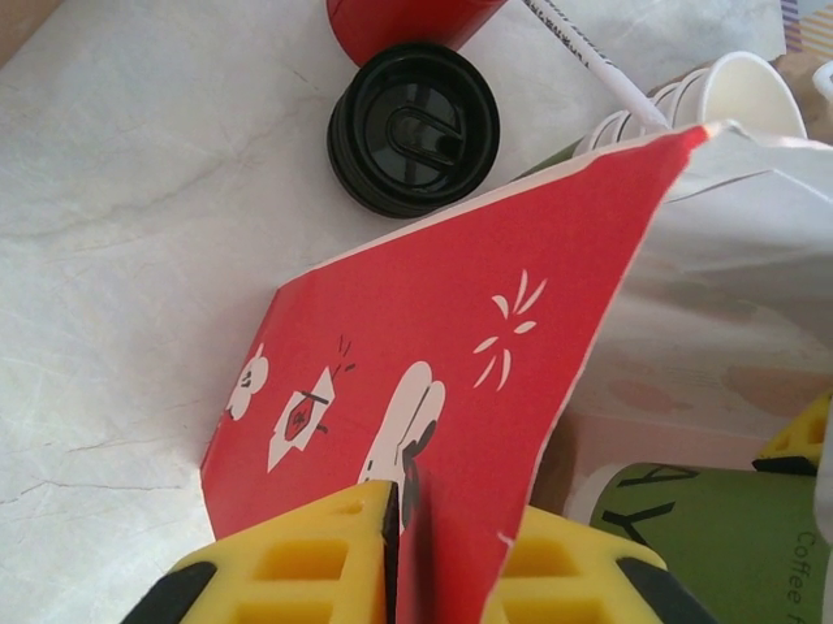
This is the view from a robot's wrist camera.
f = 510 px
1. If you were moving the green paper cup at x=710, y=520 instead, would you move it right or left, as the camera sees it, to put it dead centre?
left
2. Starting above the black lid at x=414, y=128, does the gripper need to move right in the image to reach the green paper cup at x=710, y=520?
yes
